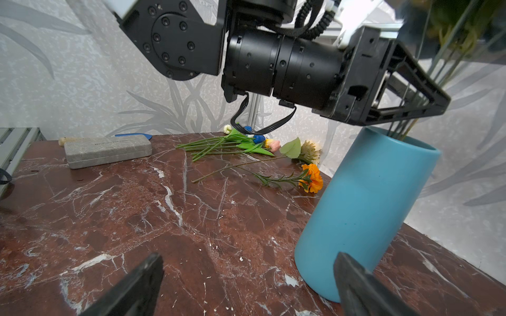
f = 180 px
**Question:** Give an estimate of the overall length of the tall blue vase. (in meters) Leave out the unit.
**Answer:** 0.206

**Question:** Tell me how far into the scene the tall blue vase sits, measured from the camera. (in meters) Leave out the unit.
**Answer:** 0.176

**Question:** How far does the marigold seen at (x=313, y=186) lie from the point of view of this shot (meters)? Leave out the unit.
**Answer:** 0.470

